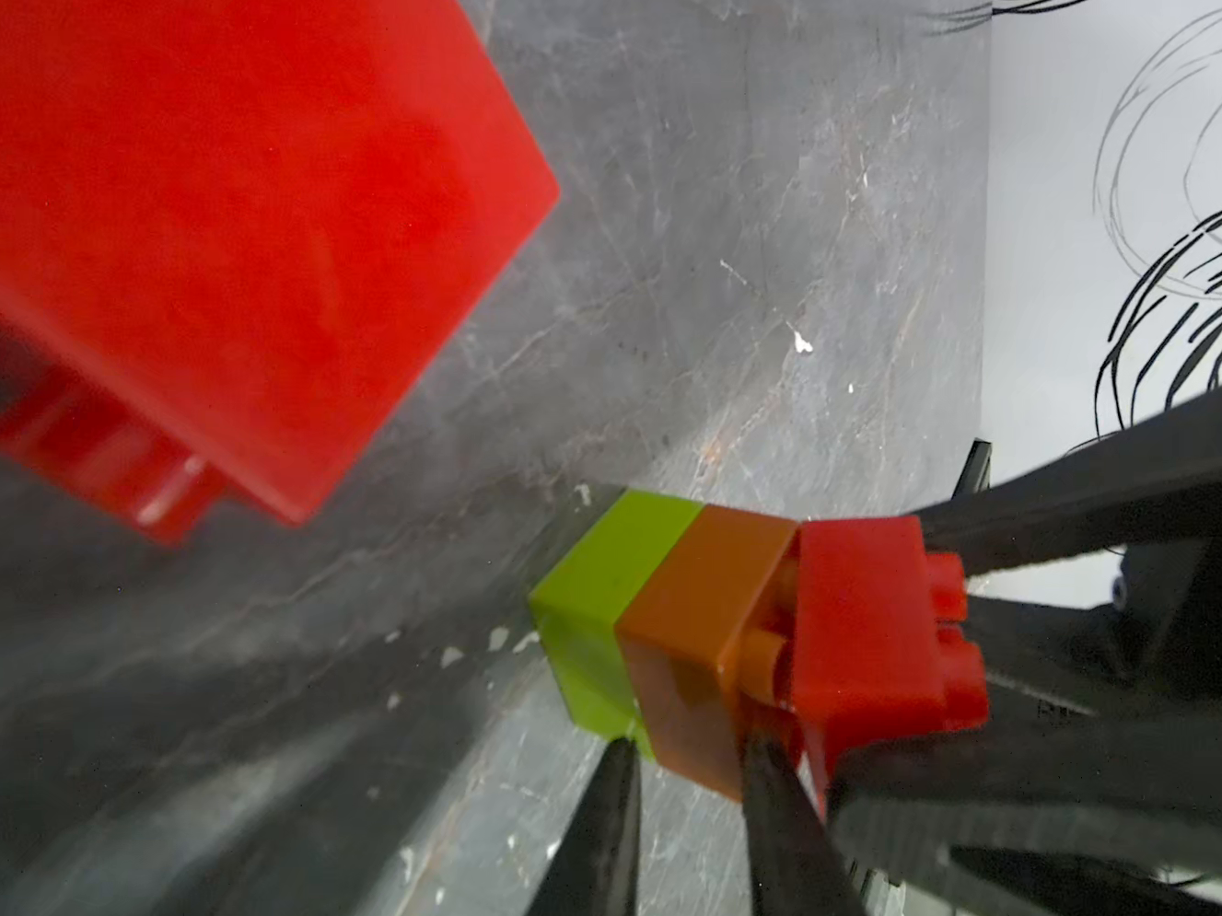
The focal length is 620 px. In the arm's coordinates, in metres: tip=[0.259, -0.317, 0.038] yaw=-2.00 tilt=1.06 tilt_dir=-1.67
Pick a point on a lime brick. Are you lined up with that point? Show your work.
Lime brick: at (611, 594)
Going straight down, the gripper lands at: (687, 744)
Error right in the picture ~ 0.003 m
Error up in the picture ~ 0.018 m
Picture right, in the arm's axes = (cos(yaw), sin(yaw)) = (cos(-2.00), sin(-2.00)) = (-0.416, -0.909)
Picture up, in the arm's axes = (-sin(yaw), cos(yaw)) = (0.909, -0.416)
Move = error right * picture right + error up * picture up = 0.003 * (-0.416, -0.909) + 0.018 * (0.909, -0.416) = (0.015, -0.010) m
Goal = tip + move = (0.259, -0.317) + (0.015, -0.010) = (0.274, -0.327) m
Length of the move = sqrt(0.015**2 + (-0.010)**2) = 0.018 m
Lined up (within 0.02 m)? 0.018 < 0.02, so yes
